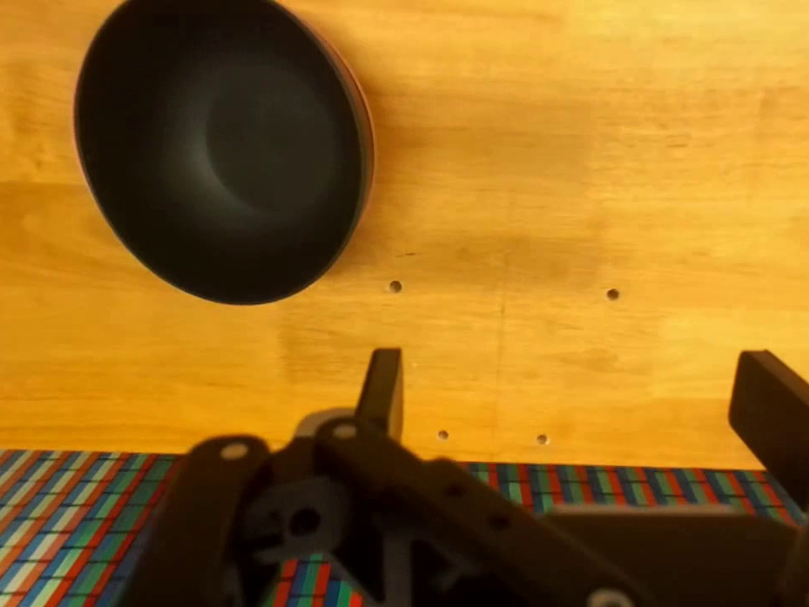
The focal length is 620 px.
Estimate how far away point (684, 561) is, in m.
0.085
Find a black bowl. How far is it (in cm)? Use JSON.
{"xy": [231, 159], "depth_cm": 41.1}
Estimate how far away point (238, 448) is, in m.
0.107
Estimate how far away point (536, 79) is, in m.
0.391
